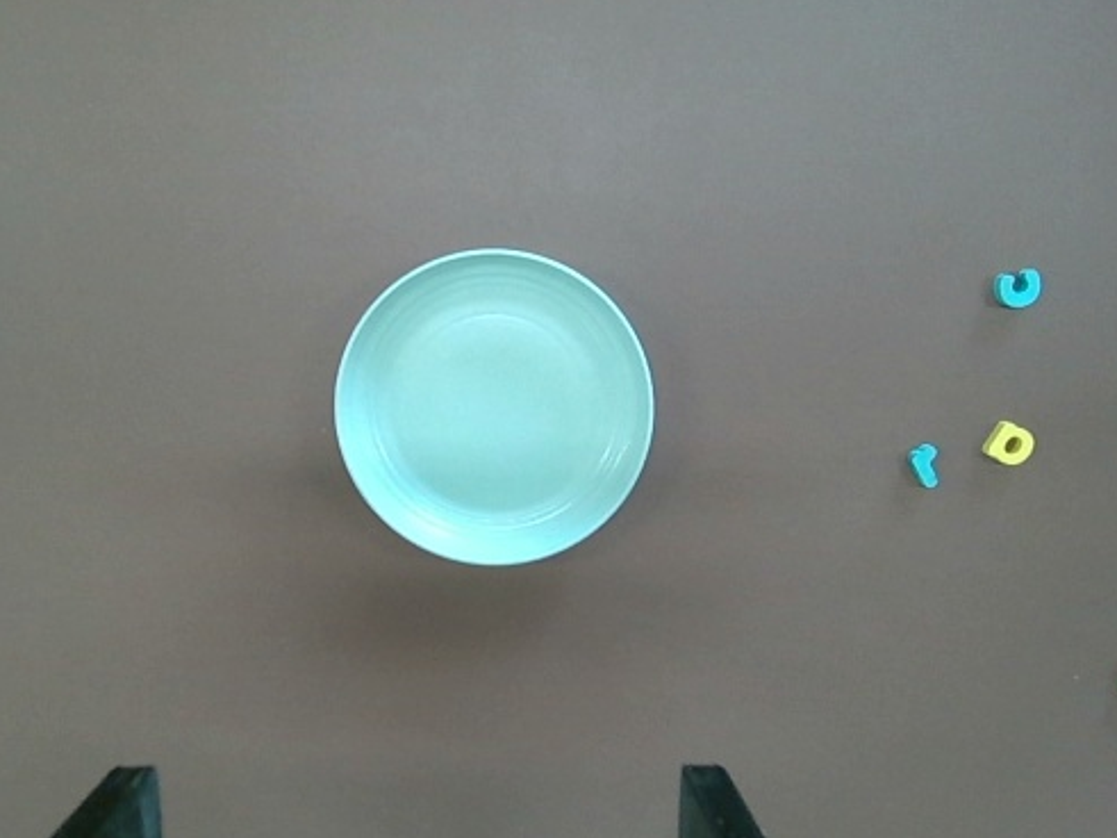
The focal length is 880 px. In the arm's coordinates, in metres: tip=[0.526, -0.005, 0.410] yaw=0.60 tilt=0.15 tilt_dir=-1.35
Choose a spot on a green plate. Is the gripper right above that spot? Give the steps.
Green plate: at (494, 408)
Spot straight below the gripper: (498, 401)
Gap right in the picture ≈ -0.003 m
Gap up in the picture ≈ -0.006 m
Picture right, in the arm's axes = (cos(yaw), sin(yaw)) = (cos(0.60), sin(0.60)) = (0.825, 0.565)
Picture up, in the arm's axes = (-sin(yaw), cos(yaw)) = (-0.565, 0.825)
Move = gap right * picture right + gap up * picture up = -0.003 * (0.825, 0.565) + (-0.006) * (-0.565, 0.825) = (0.001, -0.007) m
Target = tip + move = (0.526, -0.005) + (0.001, -0.007) = (0.527, -0.012) m
Length of the move = sqrt(0.001^2 + (-0.007)^2) = 0.007 m
Lined up (within 0.02 m)? 0.007 < 0.02, so yes
